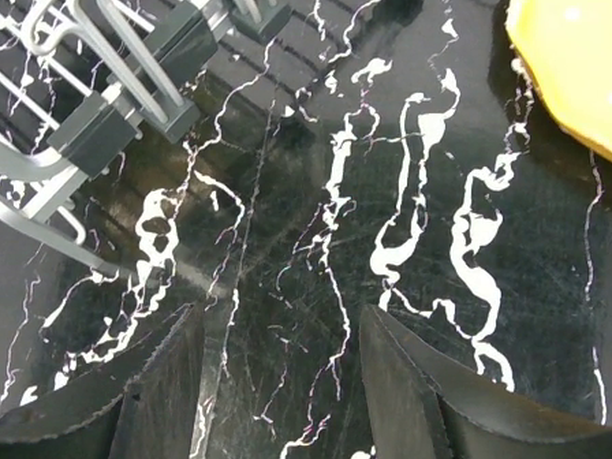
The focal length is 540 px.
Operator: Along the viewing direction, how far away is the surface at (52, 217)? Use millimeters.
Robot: 304 mm.
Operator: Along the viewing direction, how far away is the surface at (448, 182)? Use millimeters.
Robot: 283 mm.
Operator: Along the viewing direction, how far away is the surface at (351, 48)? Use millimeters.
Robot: 311 mm.
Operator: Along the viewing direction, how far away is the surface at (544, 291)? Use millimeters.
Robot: 263 mm.
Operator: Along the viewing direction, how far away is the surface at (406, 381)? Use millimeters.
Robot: 95 mm.
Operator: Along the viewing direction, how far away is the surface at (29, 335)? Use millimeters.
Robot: 286 mm.
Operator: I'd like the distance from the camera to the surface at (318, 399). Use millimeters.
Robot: That's 260 mm.
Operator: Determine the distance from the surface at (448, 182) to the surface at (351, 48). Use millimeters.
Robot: Approximately 97 mm.
